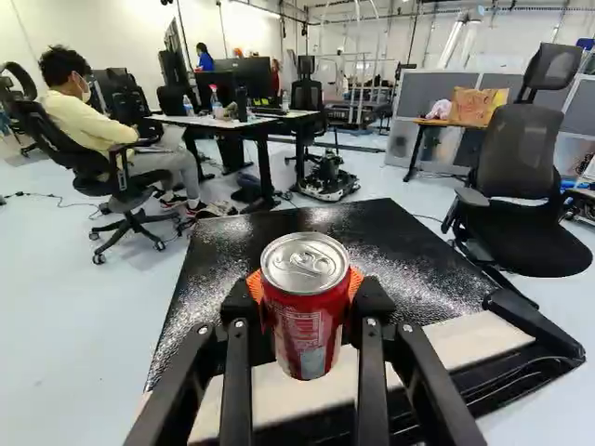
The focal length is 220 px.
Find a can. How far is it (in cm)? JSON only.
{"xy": [304, 265], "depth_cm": 13.3}
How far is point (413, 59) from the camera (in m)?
5.885
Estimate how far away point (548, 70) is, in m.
0.968
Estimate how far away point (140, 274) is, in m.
1.476
